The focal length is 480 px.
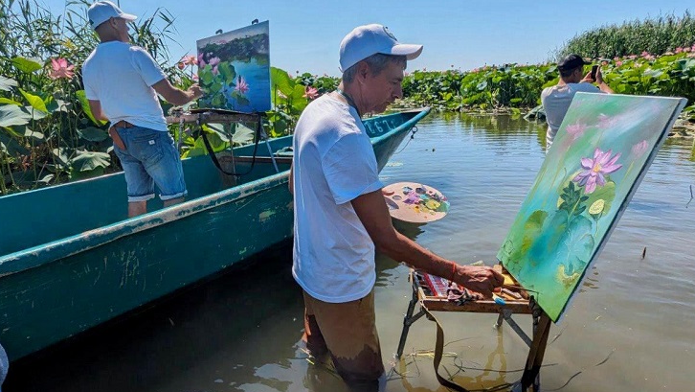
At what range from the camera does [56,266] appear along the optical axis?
8.28 feet

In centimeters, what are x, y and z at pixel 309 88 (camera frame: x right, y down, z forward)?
(-64, -180, 802)

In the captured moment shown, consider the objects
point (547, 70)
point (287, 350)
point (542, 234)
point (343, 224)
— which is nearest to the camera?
point (343, 224)

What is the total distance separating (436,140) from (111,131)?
341 inches

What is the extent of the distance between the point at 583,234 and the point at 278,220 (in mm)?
2659

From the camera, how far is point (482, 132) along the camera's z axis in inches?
481

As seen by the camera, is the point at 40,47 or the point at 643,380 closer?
the point at 643,380

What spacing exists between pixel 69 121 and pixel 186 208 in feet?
12.5

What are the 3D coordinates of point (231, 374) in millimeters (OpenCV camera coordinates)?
(-722, 1104, 2939)

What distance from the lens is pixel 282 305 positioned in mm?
3752

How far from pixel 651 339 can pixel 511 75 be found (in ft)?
51.4

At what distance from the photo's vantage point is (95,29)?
3.39 meters

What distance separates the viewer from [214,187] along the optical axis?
5.37 m

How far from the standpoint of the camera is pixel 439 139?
11.4 meters

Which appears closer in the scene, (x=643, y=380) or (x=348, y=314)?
(x=348, y=314)

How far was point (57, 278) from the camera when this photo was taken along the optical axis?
8.37 ft

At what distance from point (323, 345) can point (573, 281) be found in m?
1.28

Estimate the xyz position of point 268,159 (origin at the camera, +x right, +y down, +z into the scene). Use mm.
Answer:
(-865, -398, 5200)

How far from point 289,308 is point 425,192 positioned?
1611 mm

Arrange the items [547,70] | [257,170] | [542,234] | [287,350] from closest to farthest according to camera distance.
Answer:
[542,234] < [287,350] < [257,170] < [547,70]

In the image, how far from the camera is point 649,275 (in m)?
3.96

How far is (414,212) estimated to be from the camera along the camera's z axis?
4.09 metres
